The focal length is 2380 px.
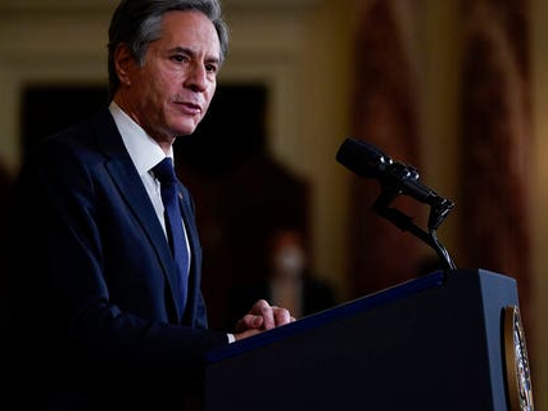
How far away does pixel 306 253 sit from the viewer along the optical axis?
17.5m

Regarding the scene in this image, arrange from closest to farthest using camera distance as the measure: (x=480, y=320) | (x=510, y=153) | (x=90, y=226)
(x=480, y=320), (x=90, y=226), (x=510, y=153)

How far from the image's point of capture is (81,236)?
3.95 m

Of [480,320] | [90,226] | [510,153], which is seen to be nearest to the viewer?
[480,320]

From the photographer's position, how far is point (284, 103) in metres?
18.1

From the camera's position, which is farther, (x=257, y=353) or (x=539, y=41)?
(x=539, y=41)

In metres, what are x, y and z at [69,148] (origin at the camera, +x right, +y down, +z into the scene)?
(-0.35, -0.10, 4.13)

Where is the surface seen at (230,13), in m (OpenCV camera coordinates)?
(-0.33, -1.44, 17.92)

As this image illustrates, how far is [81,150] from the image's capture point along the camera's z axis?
163 inches

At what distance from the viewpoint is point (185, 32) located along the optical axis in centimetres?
434

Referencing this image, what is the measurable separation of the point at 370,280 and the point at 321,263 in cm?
118

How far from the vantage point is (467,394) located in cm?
335

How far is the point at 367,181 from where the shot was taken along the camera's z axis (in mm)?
17108

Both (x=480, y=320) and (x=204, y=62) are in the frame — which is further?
(x=204, y=62)

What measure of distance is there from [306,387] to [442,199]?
43 centimetres

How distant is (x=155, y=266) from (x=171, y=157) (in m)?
0.44

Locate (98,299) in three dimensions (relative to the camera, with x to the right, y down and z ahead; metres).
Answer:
(-0.28, 0.15, 3.83)

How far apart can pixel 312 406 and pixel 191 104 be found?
97 cm

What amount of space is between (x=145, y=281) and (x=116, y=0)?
14480 mm

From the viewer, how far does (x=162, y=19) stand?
4.34 metres

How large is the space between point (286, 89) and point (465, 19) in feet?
6.21

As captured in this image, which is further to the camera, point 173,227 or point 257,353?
point 173,227

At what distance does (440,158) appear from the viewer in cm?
1710
